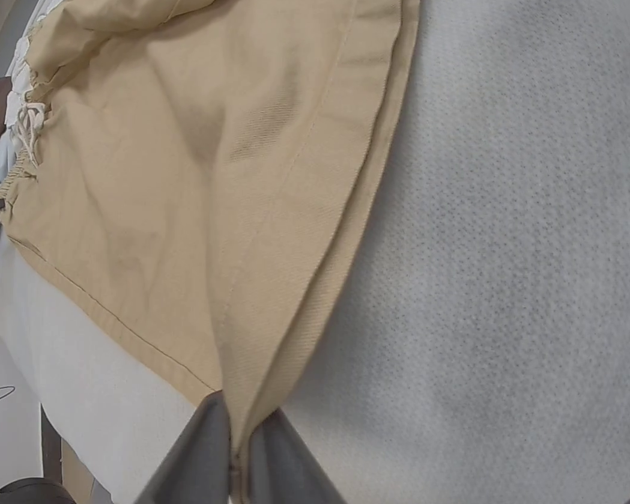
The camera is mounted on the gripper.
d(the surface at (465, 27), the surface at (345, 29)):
4 centimetres
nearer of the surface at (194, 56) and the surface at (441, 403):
the surface at (441, 403)
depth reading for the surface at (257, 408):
7 centimetres
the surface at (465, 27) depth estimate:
9 centimetres
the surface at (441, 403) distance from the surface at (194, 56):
18 centimetres
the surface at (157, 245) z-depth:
15 centimetres
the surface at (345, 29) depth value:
10 centimetres
